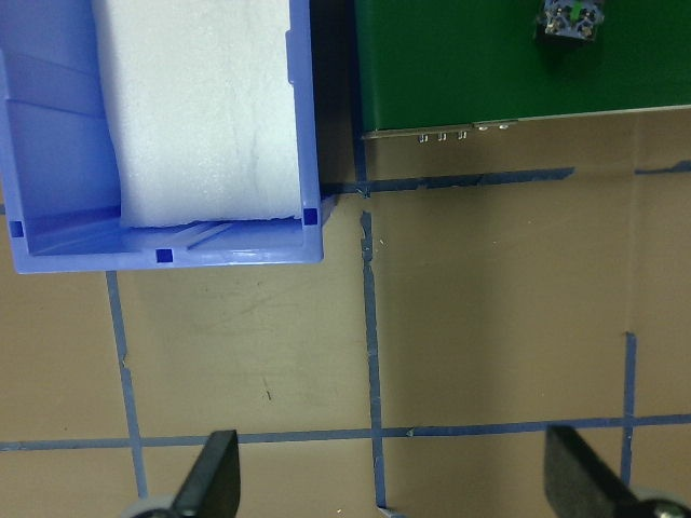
wrist-cam fingertip alignment to the button ... 5 in to the right; 8 in up
TCP vertical move in camera frame for the green belt ... Up
shift to point the gripper at the blue bin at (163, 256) ... 5 in to the left; 2 in up
the blue bin forward distance from tips along the approach axis ... 6 in
depth reading for the green belt ... 14 in
